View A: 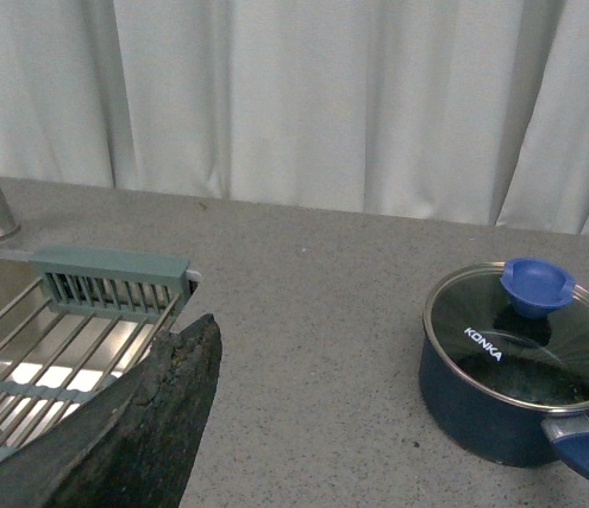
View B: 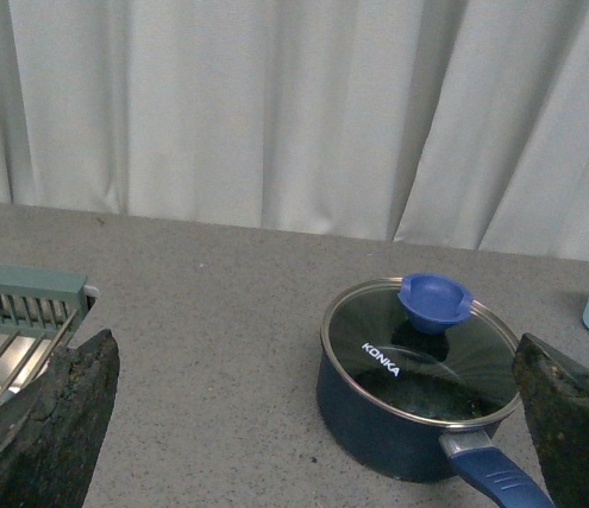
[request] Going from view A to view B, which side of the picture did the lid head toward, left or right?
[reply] Left.
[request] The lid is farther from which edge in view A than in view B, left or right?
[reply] Left.
